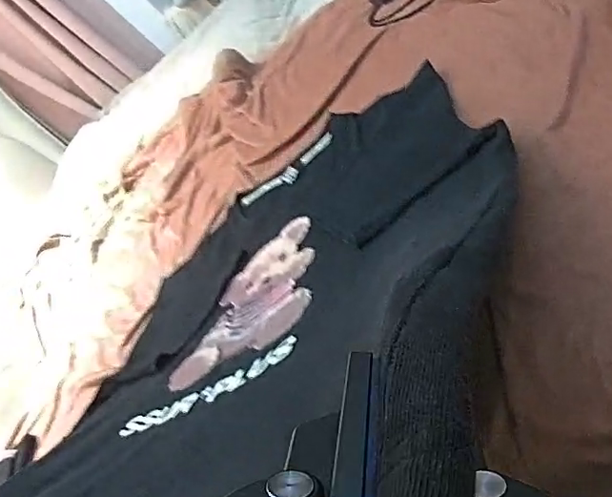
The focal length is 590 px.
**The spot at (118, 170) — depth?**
About 1.39 metres

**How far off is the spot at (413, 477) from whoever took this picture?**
About 0.08 metres

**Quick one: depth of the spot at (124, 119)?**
About 1.56 metres

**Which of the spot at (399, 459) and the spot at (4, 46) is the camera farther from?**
The spot at (4, 46)

